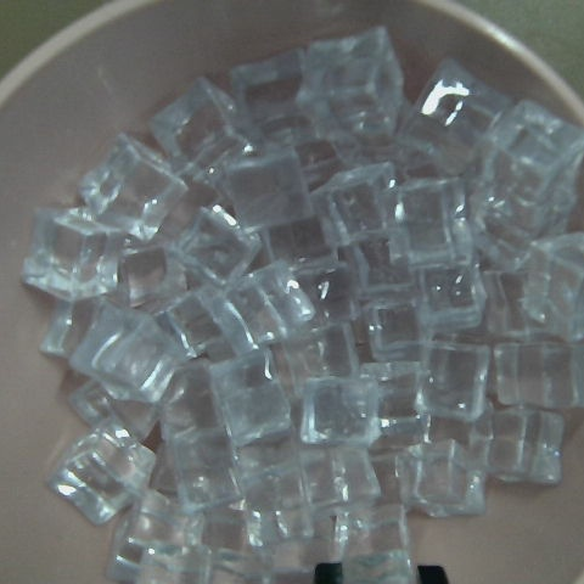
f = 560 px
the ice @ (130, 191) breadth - 1.0 inches.
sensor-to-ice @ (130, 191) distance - 6.9 inches.
